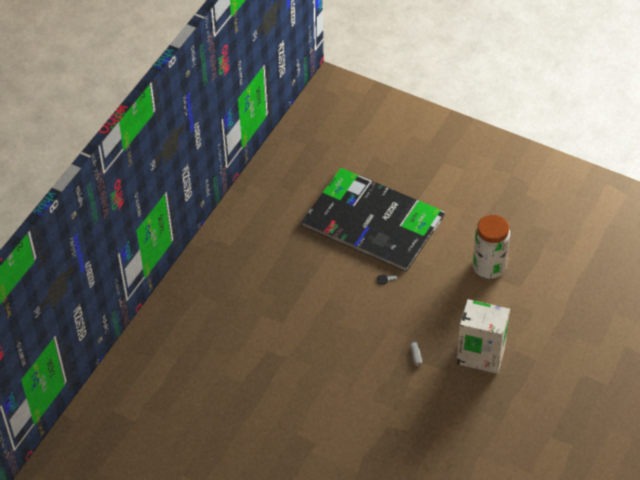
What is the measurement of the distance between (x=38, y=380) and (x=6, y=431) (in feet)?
0.351

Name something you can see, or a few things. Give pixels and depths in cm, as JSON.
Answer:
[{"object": "book", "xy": [373, 219], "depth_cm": 340.0}, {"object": "jar", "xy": [491, 246], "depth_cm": 323.4}]

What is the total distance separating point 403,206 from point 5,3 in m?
1.887

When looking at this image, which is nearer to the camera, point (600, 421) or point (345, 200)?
point (600, 421)

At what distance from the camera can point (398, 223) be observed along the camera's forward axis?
3.393 meters

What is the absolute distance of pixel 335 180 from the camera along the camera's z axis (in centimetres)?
346.5

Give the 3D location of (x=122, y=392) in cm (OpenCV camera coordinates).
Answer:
(-36.9, 28.5, 317.3)

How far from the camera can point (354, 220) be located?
340.0cm

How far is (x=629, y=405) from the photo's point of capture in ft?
10.288

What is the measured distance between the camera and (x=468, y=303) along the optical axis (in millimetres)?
3126

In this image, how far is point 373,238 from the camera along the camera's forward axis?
337.0 cm

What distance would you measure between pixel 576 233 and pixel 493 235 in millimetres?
243

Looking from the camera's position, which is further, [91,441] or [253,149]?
[253,149]

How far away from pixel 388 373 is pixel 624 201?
2.092 ft

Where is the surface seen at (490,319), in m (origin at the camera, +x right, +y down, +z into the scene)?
(0.312, 0.145, 3.103)

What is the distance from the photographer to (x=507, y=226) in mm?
3238

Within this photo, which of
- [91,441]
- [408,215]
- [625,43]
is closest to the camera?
[91,441]

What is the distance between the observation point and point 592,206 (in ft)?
11.249
